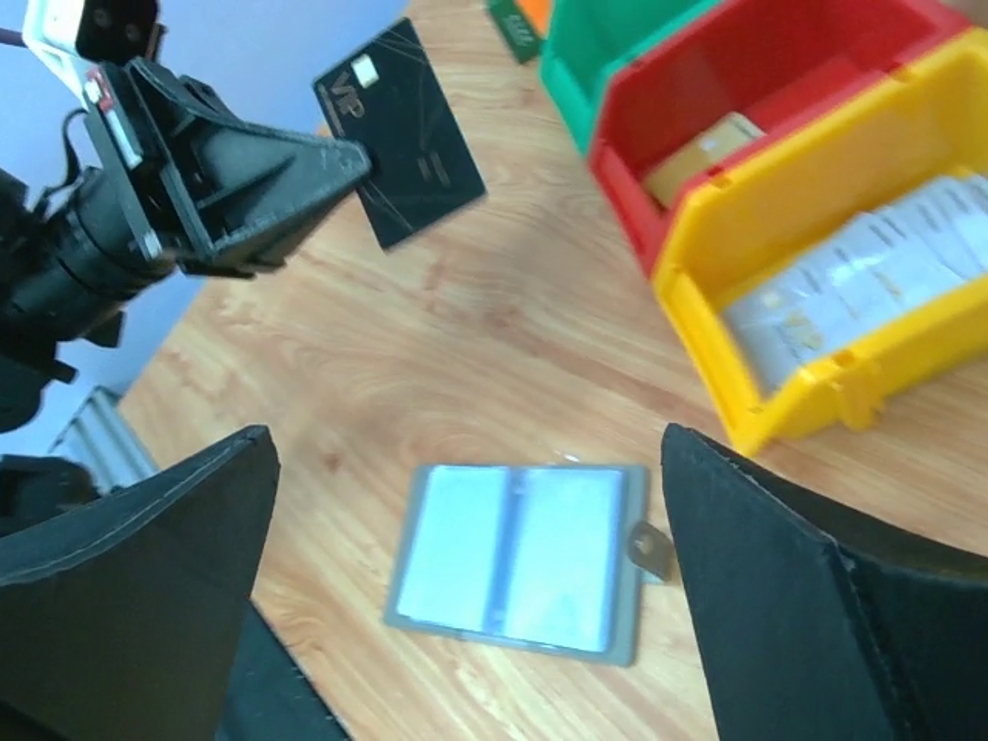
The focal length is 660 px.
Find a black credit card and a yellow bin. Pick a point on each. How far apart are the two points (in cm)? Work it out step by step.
Black credit card: at (380, 96), depth ≈ 28.4 cm
Yellow bin: at (967, 115), depth ≈ 31.0 cm
Offset in the image plane ≈ 27.4 cm
Depth offset = 31.0 - 28.4 = 2.6 cm
Straight-line distance = √(offset in the image plane² + depth offset²) = √(27.4² + 2.6²) = 27.5 cm
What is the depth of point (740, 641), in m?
0.106
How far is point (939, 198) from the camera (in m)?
0.330
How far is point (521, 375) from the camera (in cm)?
44.4
